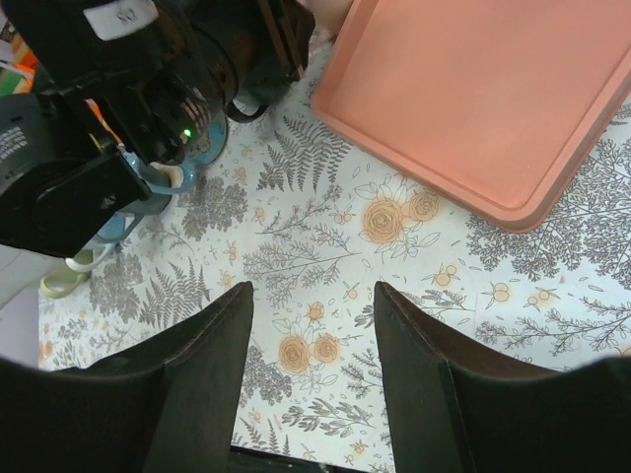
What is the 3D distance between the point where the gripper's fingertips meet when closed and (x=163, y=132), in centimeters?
13.9

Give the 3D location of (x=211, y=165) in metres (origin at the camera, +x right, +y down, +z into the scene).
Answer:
(-0.135, -0.098, 0.500)

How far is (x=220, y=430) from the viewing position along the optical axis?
100mm

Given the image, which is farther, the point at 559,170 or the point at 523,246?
the point at 523,246

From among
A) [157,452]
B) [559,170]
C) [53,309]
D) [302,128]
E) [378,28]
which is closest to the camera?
[157,452]

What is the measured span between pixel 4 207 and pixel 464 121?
317mm

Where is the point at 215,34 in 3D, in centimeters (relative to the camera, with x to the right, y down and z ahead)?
(-6.3, -12.8, 23.9)

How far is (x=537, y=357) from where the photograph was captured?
0.960 feet

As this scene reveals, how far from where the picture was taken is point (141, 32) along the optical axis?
0.582 feet

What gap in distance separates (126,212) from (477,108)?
0.422m

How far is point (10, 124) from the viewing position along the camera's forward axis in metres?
0.200

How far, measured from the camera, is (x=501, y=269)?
310 millimetres

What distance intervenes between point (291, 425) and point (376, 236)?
222mm

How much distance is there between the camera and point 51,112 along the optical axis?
20.8 centimetres

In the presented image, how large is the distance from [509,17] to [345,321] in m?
0.296

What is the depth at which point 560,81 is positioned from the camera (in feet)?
0.925

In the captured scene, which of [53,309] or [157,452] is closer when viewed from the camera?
[157,452]

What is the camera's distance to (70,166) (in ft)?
0.649

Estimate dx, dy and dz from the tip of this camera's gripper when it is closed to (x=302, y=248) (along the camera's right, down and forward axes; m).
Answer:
(-0.013, -0.011, 0.267)

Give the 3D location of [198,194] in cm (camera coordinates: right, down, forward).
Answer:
(-15.5, -6.1, 51.0)

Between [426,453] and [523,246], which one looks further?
[523,246]

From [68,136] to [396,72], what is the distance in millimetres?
272

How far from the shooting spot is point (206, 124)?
23.9cm

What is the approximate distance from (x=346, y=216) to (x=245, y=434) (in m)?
0.278

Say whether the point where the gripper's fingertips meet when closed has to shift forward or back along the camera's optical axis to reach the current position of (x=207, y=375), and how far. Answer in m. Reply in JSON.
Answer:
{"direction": "back", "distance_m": 0.061}

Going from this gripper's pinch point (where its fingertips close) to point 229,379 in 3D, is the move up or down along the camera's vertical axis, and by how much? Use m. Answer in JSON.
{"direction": "down", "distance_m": 0.020}

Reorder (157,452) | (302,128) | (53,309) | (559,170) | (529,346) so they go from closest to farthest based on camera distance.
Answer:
(157,452), (559,170), (529,346), (302,128), (53,309)
